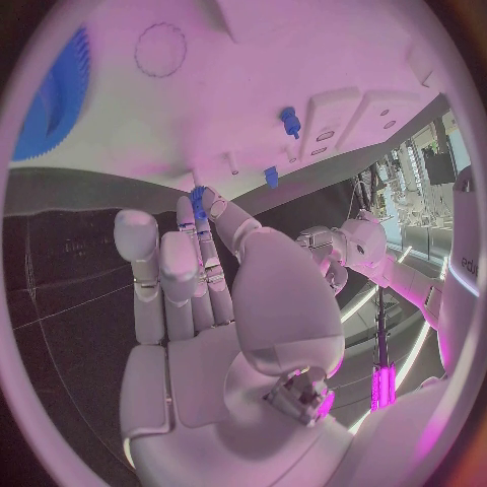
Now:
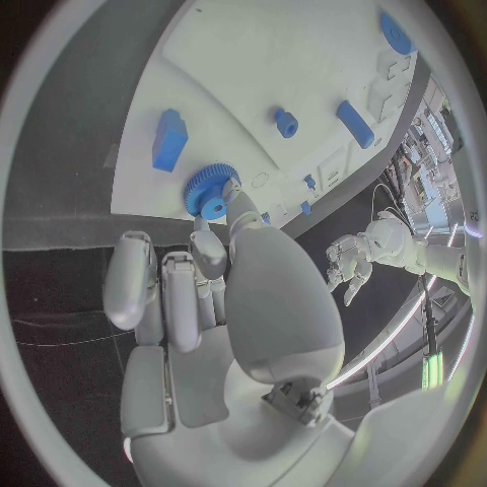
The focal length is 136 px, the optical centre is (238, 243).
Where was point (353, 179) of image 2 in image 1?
[336, 163]
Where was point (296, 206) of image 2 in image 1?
[257, 169]
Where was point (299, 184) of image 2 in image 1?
[271, 123]
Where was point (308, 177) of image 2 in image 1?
[290, 112]
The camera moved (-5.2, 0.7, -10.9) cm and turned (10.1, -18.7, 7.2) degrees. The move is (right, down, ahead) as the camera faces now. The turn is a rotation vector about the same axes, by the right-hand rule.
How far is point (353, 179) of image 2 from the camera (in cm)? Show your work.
Same point in image 1: (336, 163)
Lens distortion: too large to triangulate
Estimated depth ≈ 31.0 cm
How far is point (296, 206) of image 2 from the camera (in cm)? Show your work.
Same point in image 1: (257, 169)
Lens distortion: too large to triangulate
Estimated depth ≈ 30.4 cm
